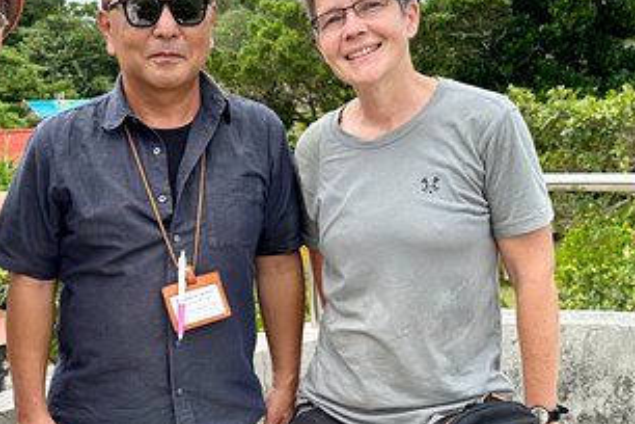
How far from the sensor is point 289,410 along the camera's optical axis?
2.22 metres

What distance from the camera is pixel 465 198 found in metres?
1.95

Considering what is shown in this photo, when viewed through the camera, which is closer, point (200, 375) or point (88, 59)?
point (200, 375)

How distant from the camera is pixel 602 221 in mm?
6816

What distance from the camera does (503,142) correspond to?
196cm

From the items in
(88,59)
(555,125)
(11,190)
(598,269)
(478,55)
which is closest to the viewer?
(11,190)

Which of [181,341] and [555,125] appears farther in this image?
[555,125]

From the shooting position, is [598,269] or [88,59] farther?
[88,59]

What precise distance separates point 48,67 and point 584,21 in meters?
26.5

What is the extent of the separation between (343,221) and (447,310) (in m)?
0.28

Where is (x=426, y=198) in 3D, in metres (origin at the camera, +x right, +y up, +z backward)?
(0.22, 0.03, -1.93)

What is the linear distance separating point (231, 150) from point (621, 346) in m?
1.58

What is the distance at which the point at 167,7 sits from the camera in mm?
1879

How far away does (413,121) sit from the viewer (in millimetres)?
1979

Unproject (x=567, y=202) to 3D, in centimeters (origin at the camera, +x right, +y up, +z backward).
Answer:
(204, 8, -803)

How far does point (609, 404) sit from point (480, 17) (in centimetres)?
2133

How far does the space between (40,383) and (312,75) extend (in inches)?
751

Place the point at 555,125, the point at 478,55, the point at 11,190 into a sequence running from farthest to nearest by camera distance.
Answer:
the point at 478,55, the point at 555,125, the point at 11,190

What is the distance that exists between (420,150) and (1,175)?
252 inches

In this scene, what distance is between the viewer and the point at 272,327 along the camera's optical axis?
218 centimetres

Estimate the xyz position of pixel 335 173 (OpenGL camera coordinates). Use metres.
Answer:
(0.04, 0.08, -2.04)

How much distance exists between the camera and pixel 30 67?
122 ft

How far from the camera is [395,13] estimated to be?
1990 mm
